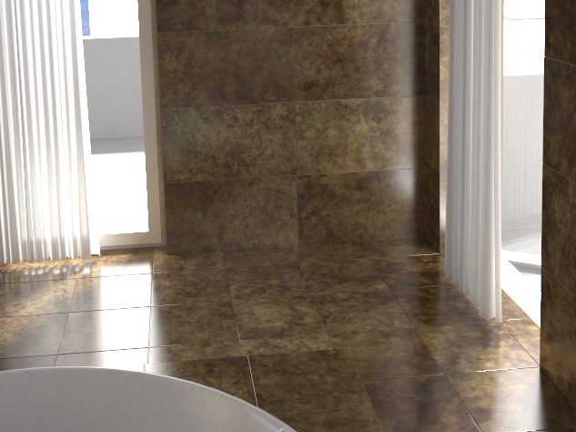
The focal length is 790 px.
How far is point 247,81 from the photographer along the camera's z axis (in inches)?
144

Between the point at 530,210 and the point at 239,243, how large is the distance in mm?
1350

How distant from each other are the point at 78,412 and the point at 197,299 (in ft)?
3.31

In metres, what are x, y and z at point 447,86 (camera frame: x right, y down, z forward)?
(0.73, -0.59, 3.59)

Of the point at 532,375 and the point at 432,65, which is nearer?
the point at 532,375

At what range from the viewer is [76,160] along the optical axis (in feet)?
11.8

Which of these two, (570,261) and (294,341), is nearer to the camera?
(570,261)

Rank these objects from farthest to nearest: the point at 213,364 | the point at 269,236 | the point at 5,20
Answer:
the point at 269,236 > the point at 5,20 > the point at 213,364

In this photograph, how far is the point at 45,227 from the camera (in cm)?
370

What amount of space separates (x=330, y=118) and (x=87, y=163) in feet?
3.82

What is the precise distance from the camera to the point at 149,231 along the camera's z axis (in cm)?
393

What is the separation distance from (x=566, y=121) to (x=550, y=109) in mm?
105

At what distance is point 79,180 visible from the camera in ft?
11.9

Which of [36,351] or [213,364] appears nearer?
[213,364]

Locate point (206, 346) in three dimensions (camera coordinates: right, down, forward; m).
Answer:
(-0.31, 0.47, 3.06)

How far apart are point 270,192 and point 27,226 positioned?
45.0 inches

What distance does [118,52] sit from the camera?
19.7ft

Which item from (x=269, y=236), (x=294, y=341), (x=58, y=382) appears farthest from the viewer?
(x=269, y=236)

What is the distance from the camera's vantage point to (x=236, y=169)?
149 inches

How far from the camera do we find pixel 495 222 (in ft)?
10.00

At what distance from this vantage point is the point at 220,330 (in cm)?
317

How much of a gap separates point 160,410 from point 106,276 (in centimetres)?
133

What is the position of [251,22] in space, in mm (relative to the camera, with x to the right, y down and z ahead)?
(-165, -885, 3560)
